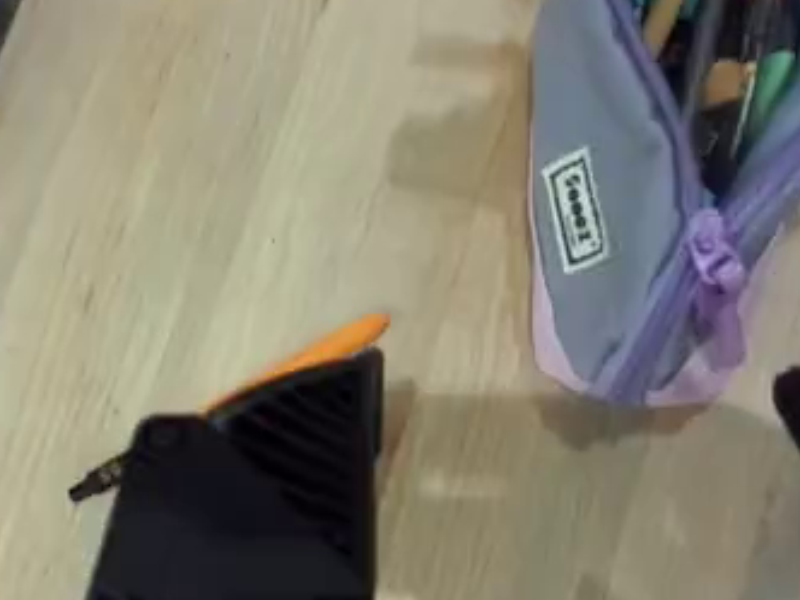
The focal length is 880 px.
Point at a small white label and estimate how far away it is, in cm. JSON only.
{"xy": [569, 169], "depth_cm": 30.3}
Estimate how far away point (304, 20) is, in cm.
38.6
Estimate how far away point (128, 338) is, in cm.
37.0
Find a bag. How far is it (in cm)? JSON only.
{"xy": [649, 251], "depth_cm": 27.3}
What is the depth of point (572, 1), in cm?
28.4
